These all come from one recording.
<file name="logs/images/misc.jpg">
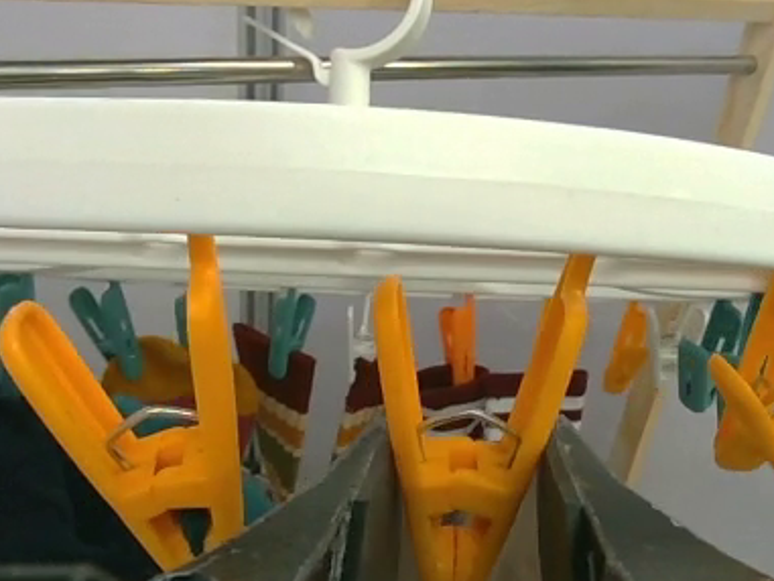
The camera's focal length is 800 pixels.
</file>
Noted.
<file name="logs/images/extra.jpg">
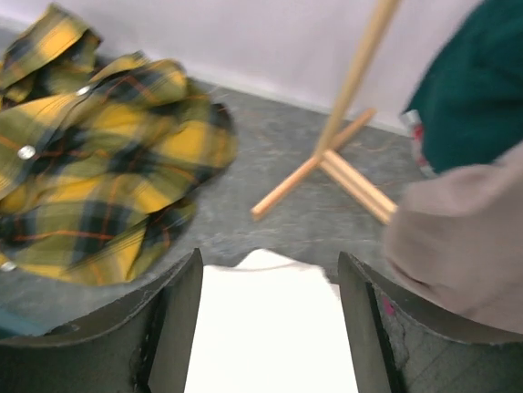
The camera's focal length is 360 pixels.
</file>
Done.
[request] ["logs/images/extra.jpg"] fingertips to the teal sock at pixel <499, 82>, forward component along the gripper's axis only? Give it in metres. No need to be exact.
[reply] 0.08 m.
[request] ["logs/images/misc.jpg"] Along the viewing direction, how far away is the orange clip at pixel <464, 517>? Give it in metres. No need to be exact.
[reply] 0.13 m.
